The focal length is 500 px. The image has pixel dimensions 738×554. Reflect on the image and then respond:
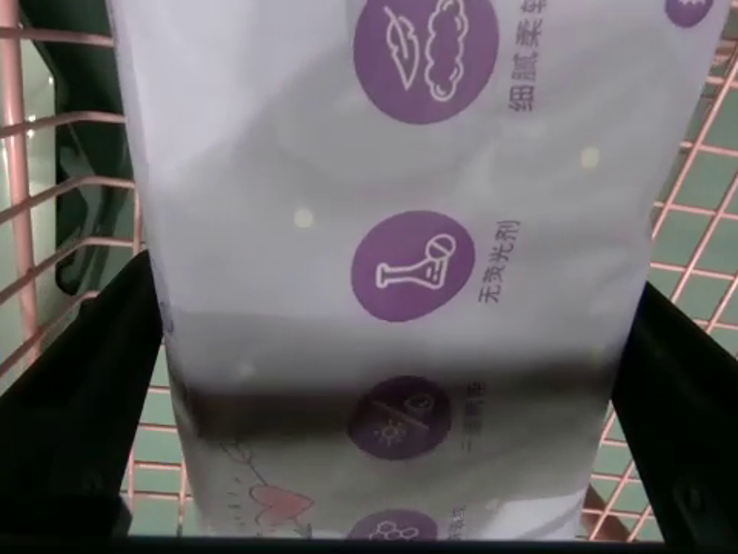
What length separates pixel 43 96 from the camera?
49.7 cm

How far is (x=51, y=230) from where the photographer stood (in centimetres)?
54.4

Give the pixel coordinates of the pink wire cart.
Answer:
[19, 157]

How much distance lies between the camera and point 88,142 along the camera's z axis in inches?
21.87

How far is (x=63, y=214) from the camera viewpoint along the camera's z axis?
1.829 ft

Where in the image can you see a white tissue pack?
[423,139]
